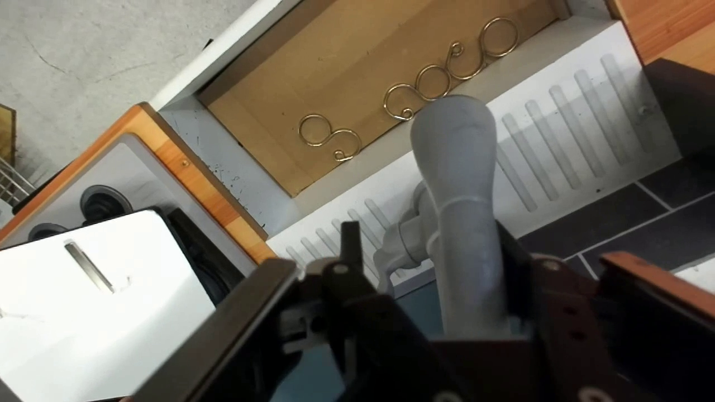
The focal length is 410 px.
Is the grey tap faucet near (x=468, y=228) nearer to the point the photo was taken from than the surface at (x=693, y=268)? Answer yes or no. Yes.
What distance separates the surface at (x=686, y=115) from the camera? 25.9 cm.
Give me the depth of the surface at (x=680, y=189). 28.2 cm.
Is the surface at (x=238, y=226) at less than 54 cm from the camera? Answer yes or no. Yes.
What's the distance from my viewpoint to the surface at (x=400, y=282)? 37.2 cm.
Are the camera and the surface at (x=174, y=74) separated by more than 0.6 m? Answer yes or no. Yes.
